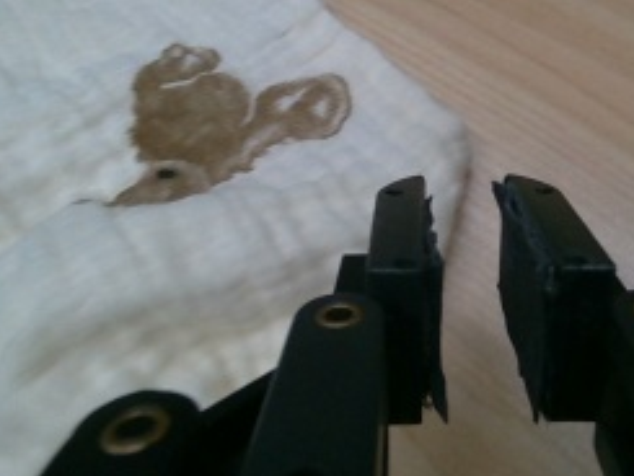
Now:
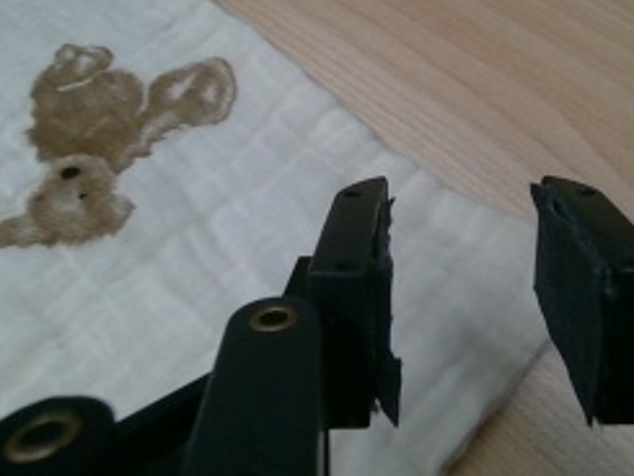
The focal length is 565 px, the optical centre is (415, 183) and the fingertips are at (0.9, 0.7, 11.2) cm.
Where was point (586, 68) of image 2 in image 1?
out of view
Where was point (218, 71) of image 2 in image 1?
[333, 87]
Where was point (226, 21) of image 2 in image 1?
[343, 35]
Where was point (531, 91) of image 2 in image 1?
[625, 76]
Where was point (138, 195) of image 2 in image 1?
[232, 203]
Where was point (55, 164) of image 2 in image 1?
[153, 165]
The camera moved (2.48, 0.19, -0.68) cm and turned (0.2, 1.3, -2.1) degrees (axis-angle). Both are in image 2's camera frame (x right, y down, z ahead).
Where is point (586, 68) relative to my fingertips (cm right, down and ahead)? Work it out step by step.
In image 1: out of view, so can't triangulate
Estimated depth ~ 17.6 cm
Right of the camera = (x - centre x) * depth / focal length = (586 - 415) * 17.6 / 565 = 5.3 cm
Down from the camera = (y - centre y) * depth / focal length = (68 - 183) * 17.6 / 565 = -3.6 cm
Offset = (right, down, depth) - fingertips = (5.3, -3.6, 17.6) - (0.9, 0.7, 11.2) = (4.4, -4.3, 6.4) cm
Between the fingers? no
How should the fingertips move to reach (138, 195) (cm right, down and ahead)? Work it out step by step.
In image 1: (232, 203)
Lens distortion: small
Without the rotation = (232, 203) rotated by (-0.2, -1.3, 2.1) degrees = (217, 198)
Disparity in x = 217 - 138 = 79 px
Pixels from centre = 217 - 415 = -198 px
Depth = (focal length * move right - pixels from centre * move ahead) / disparity = (565 * 2.48 - (-198) * (-0.68)) / 79 = (1401.2 - 134.64) / 79 = 1266.56 / 79 = 16.0 cm
Right of the camera = (x - centre x) * depth / focal length = (138 - 415) * 16.0 / 565 = -7.8 cm
Down from the camera = (y - centre y) * depth / focal length = (195 - 183) * 16.0 / 565 = 0.3 cm
Offset = (right, down, depth) - fingertips = (-7.8, 0.3, 16.0) - (0.9, 0.7, 11.2) = (-8.7, -0.4, 4.8) cm
Between the fingers? no
